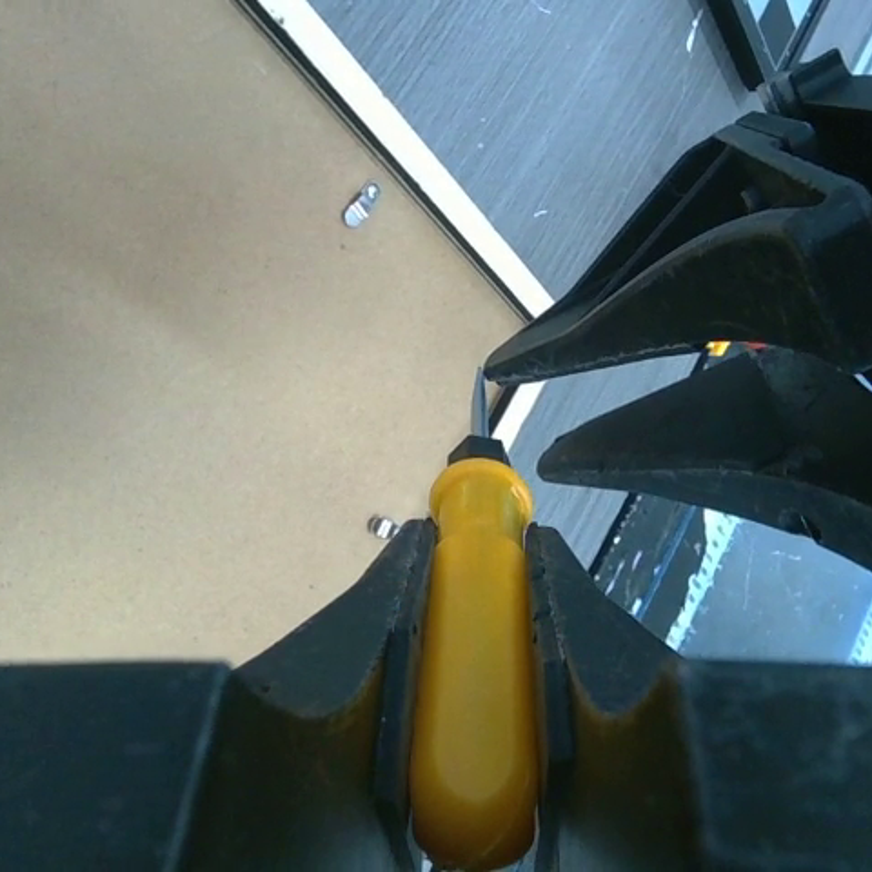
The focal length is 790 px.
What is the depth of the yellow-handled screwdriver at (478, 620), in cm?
9.8
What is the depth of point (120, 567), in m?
0.280
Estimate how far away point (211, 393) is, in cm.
29.0
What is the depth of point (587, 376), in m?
0.451
